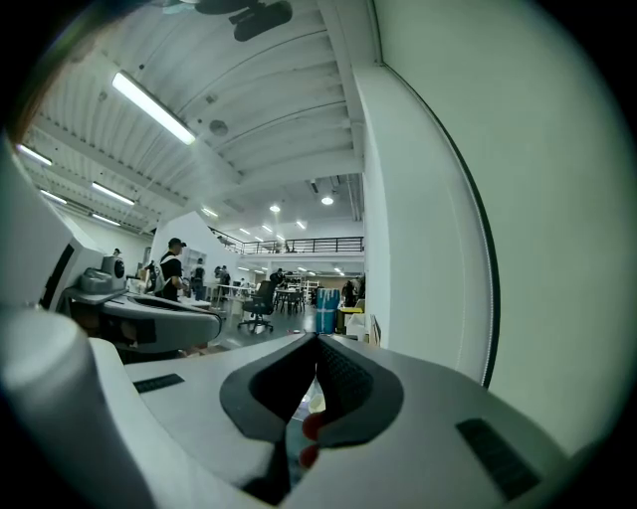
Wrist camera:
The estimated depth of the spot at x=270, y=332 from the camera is 2.66 m.
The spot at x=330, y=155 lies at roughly 1.81 m from the camera.
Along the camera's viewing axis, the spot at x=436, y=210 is 0.27 m out.
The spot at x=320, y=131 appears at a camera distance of 1.50 m.
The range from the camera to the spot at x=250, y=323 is 2.76 m.
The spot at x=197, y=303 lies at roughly 1.81 m from the camera.
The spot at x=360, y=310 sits 2.53 m from the camera.
